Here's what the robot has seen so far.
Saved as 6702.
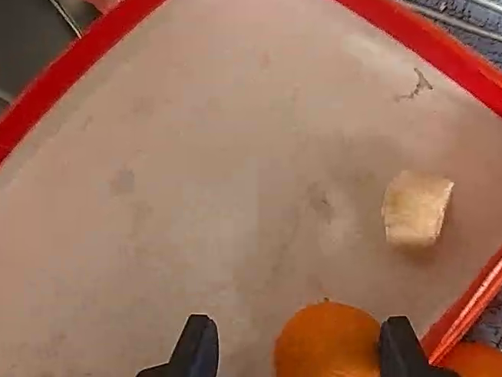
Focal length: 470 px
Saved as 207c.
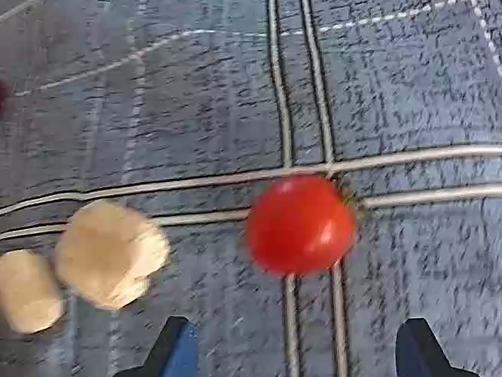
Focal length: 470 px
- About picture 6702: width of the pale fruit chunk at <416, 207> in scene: 2.0 centimeters
